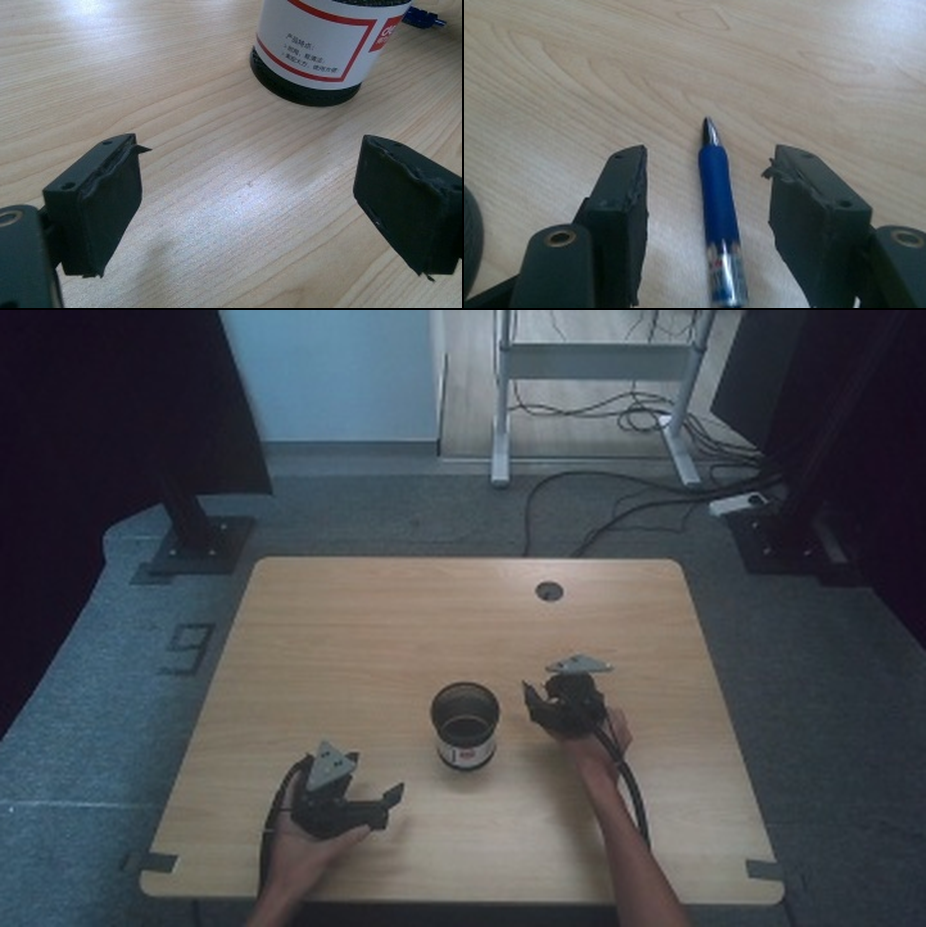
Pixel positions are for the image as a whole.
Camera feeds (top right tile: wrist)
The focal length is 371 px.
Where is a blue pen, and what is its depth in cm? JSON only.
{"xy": [719, 206], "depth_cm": 13.3}
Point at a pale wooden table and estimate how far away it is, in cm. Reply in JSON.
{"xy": [847, 61], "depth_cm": 18.0}
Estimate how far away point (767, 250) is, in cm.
13.3
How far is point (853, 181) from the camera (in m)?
0.146
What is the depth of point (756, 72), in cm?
17.8
